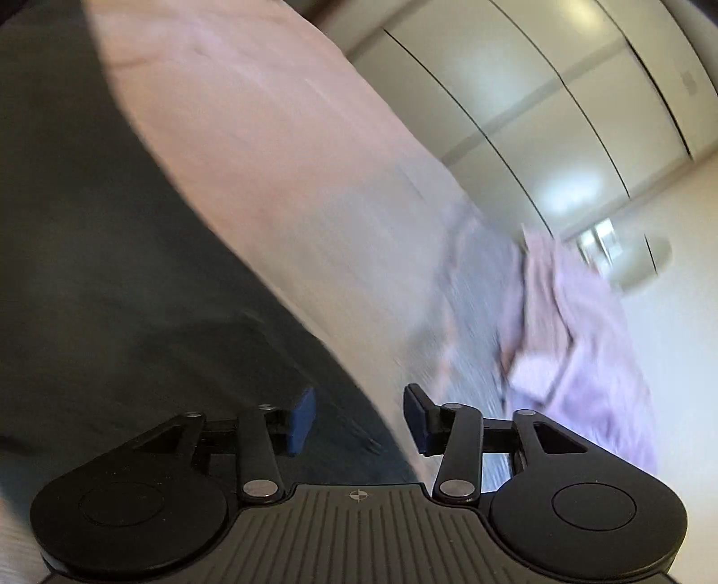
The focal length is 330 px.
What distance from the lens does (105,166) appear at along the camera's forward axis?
0.21 m

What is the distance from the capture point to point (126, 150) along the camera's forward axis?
0.23 m

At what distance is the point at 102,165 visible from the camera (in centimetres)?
20.4

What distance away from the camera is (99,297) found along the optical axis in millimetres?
171

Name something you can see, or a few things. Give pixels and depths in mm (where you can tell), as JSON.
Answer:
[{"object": "grey patterned cloth", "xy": [471, 287]}, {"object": "jeans", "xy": [112, 269], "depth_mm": 185}, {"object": "lilac garment", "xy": [579, 341]}]
